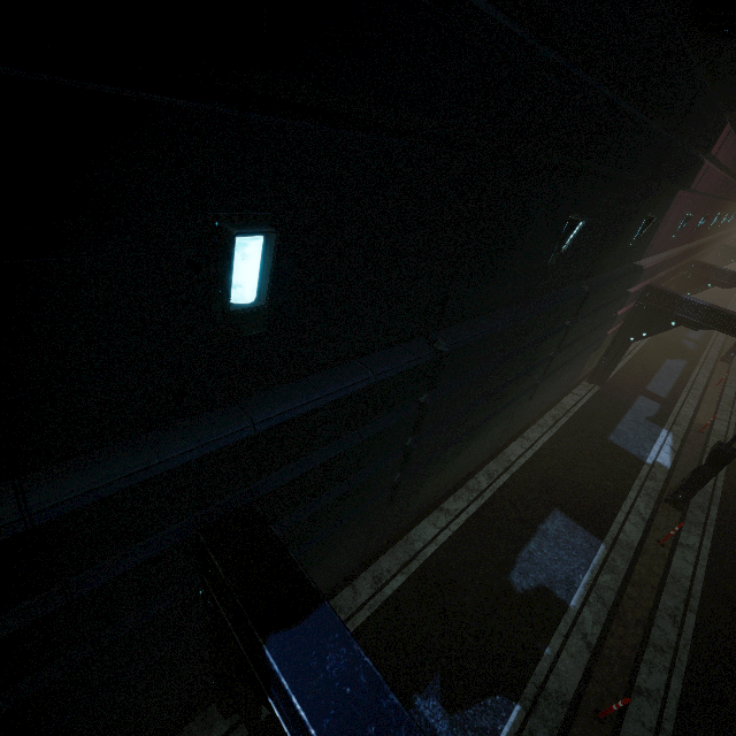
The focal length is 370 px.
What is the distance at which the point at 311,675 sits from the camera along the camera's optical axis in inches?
103

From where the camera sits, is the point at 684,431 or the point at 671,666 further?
the point at 684,431

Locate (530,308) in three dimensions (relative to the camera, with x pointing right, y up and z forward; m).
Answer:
(3.05, 1.11, 6.91)

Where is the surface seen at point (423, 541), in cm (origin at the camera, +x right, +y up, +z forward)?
(138, -429, 912)

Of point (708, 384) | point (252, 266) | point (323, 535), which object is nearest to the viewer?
point (252, 266)

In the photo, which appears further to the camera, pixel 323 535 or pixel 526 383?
pixel 526 383

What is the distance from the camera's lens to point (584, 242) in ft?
24.3

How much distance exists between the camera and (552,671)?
731 cm

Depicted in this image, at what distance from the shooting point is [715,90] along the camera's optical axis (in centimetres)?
785

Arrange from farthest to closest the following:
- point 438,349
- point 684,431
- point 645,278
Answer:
point 684,431 > point 645,278 > point 438,349

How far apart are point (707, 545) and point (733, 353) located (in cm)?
1811

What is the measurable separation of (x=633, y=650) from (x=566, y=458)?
5.75 meters

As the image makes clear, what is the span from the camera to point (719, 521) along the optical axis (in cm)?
1155

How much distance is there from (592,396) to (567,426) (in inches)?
134

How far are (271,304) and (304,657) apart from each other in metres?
2.65

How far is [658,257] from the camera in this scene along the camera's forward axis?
1466 cm

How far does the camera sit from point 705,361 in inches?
885

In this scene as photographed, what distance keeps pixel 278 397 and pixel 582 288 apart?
27.0 feet

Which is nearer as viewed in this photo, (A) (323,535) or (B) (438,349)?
(B) (438,349)

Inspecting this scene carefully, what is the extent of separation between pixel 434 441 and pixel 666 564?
852 cm

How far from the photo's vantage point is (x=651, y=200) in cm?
934

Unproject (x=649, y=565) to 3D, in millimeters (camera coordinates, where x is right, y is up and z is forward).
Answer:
(7432, -5213, 9727)

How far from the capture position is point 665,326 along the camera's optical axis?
14984 mm
